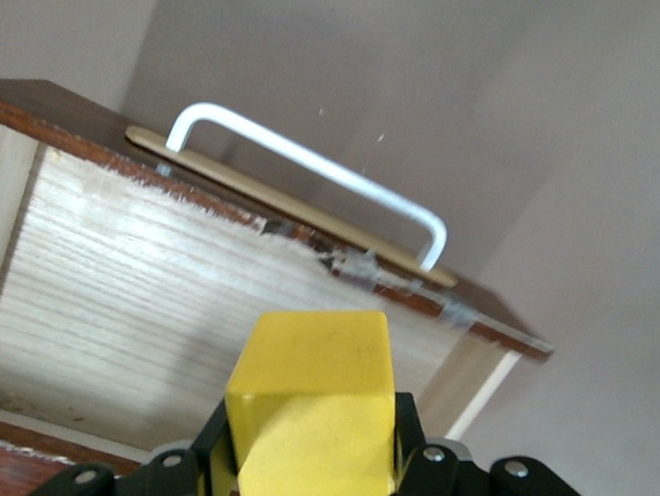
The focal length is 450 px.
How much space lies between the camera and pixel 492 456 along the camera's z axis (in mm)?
554

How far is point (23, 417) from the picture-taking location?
0.32 m

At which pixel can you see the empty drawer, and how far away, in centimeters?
(147,319), 30.4 centimeters

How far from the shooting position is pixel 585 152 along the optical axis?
396 mm

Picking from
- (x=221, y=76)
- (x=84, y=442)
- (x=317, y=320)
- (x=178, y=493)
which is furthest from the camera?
(x=221, y=76)

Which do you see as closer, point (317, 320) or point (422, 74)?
point (317, 320)

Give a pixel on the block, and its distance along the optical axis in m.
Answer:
[312, 412], 0.129 m

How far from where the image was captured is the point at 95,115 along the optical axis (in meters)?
0.24

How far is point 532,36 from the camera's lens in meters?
0.35

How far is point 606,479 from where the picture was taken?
0.59 m

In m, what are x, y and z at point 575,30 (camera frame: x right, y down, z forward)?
(0.198, -0.176, 0.353)

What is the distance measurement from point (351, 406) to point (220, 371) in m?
0.22

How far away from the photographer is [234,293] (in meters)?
0.30

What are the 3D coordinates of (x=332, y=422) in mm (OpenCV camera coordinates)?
(1, 51, 129)

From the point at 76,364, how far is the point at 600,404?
55.8 centimetres

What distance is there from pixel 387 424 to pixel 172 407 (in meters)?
0.25

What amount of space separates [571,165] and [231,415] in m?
0.39

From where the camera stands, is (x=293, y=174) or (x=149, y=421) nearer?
(x=149, y=421)

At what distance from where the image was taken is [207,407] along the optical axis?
1.099ft
